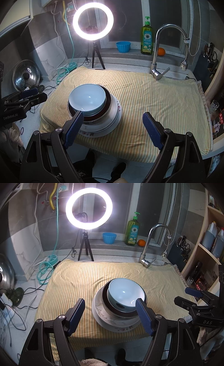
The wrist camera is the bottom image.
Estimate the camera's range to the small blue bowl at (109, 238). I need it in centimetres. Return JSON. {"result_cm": 58.0}
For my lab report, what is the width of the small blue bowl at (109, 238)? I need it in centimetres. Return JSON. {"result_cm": 9.7}
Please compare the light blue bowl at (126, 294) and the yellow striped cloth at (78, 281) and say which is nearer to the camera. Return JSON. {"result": "light blue bowl"}
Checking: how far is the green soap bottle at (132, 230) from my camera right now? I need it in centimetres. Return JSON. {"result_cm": 55.9}
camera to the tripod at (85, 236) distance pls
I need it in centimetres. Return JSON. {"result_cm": 46.4}
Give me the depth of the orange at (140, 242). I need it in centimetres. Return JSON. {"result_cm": 65.1}
